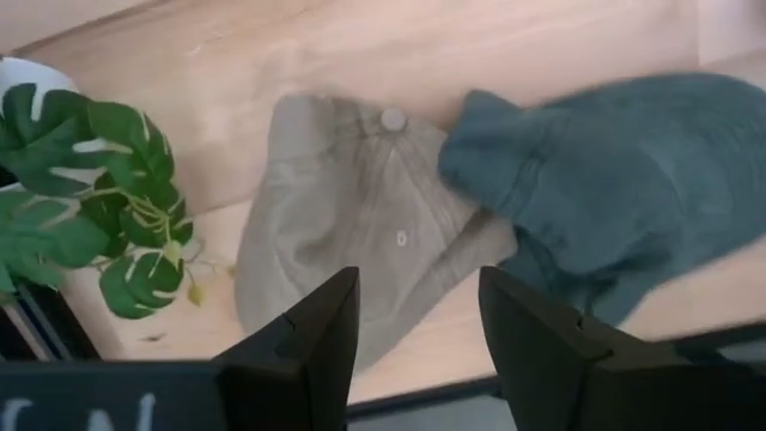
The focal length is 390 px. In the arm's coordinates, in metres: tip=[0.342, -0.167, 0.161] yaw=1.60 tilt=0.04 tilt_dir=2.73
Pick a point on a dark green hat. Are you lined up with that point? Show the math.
Dark green hat: pixel (599, 169)
Where the gripper would land: (399, 177)
Error right in the picture ≈ 0.111 m
Error up in the picture ≈ 0.011 m
Picture right, in the arm's axes = (cos(yaw), sin(yaw)) = (cos(1.60), sin(1.60)) = (-0.029, 1.000)
Picture up, in the arm's axes = (-sin(yaw), cos(yaw)) = (-1.000, -0.029)
Move = error right · picture right + error up · picture up = 0.111 · (-0.029, 1.000) + 0.011 · (-1.000, -0.029) = (-0.014, 0.111) m
Target = tip + move = (0.342, -0.167) + (-0.014, 0.111) = (0.328, -0.056) m
Length of the move = √((-0.014)² + 0.111²) = 0.112 m
Lined up (within 0.02 m)? 0.112 ≥ 0.02, so no
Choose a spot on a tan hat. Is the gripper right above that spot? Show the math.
Tan hat: pixel (360, 204)
Where the gripper would land: (399, 177)
Error right in the picture ≈ -0.024 m
Error up in the picture ≈ -0.015 m
Picture right, in the arm's axes = (cos(yaw), sin(yaw)) = (cos(1.60), sin(1.60)) = (-0.029, 1.000)
Picture up, in the arm's axes = (-sin(yaw), cos(yaw)) = (-1.000, -0.029)
Move = error right · picture right + error up · picture up = -0.024 · (-0.029, 1.000) + (-0.015) · (-1.000, -0.029) = (0.016, -0.024) m
Target = tip + move = (0.342, -0.167) + (0.016, -0.024) = (0.358, -0.191) m
Length of the move = √(0.016² + (-0.024)²) = 0.029 m
Lined up (within 0.02 m)? 0.029 ≥ 0.02, so no
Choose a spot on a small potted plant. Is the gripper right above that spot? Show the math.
Small potted plant: pixel (84, 180)
Where the gripper would land: (399, 177)
Error right in the picture ≈ -0.169 m
Error up in the picture ≈ 0.009 m
Picture right, in the arm's axes = (cos(yaw), sin(yaw)) = (cos(1.60), sin(1.60)) = (-0.029, 1.000)
Picture up, in the arm's axes = (-sin(yaw), cos(yaw)) = (-1.000, -0.029)
Move = error right · picture right + error up · picture up = -0.169 · (-0.029, 1.000) + 0.009 · (-1.000, -0.029) = (-0.004, -0.169) m
Target = tip + move = (0.342, -0.167) + (-0.004, -0.169) = (0.338, -0.336) m
Length of the move = √((-0.004)² + (-0.169)²) = 0.169 m
Lined up (within 0.02 m)? 0.169 ≥ 0.02, so no
